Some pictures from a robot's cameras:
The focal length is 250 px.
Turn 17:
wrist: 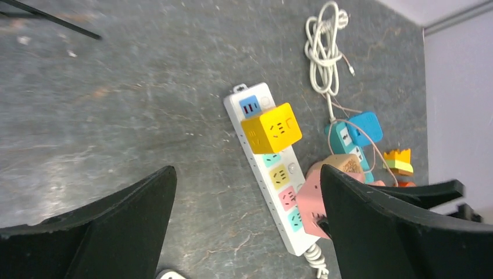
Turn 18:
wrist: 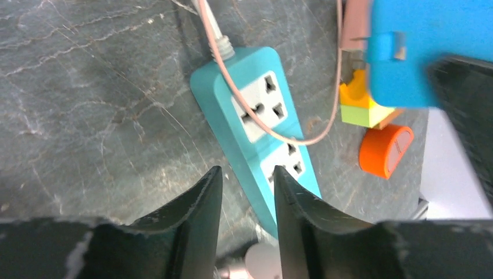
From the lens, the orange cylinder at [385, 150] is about 0.26 m away.
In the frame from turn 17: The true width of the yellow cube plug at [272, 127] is 0.08 m.
